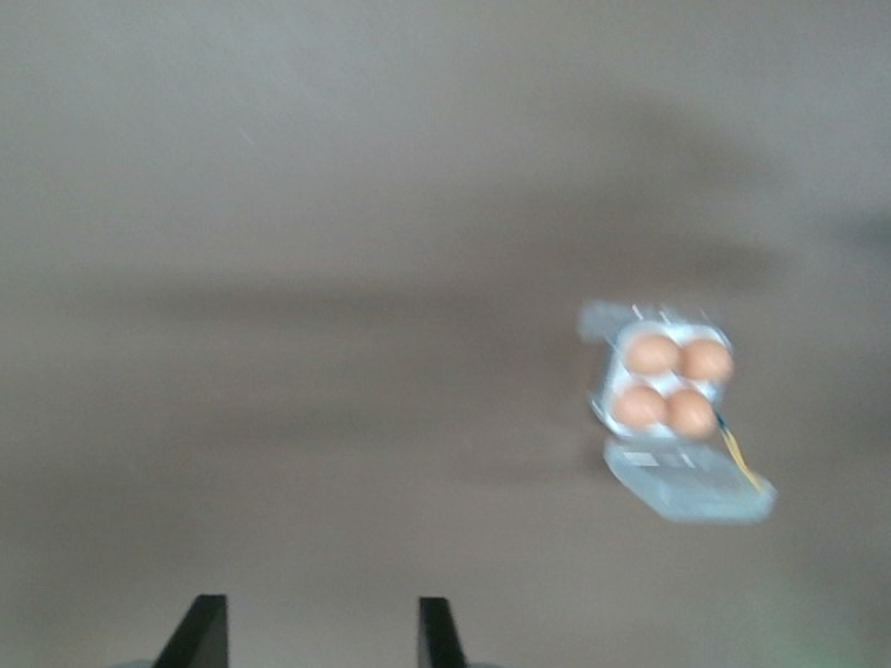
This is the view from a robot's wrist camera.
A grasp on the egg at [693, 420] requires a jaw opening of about 3.9 centimeters.
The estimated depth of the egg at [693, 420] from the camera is 55.4 centimeters.
